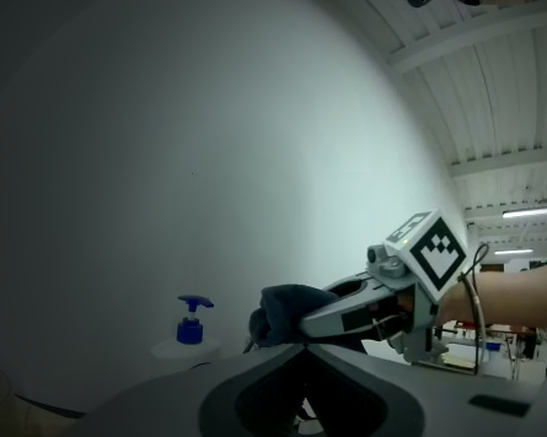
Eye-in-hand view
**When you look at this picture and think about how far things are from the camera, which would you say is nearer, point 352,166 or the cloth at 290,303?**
the cloth at 290,303

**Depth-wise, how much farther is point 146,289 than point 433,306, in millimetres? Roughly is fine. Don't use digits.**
one hundred four millimetres

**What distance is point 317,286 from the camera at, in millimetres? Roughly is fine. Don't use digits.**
three hundred sixty-seven millimetres

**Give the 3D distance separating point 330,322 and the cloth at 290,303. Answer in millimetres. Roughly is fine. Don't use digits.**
forty-two millimetres

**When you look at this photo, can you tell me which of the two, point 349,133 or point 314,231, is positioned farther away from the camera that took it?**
point 349,133

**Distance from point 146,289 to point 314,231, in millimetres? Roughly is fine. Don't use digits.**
three hundred eighteen millimetres

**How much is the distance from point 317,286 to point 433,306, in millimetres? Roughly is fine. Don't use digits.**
two hundred sixty-two millimetres

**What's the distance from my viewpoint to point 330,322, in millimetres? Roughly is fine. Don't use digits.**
one hundred forty-nine millimetres

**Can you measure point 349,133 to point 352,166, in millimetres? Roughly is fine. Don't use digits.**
one hundred twenty-three millimetres

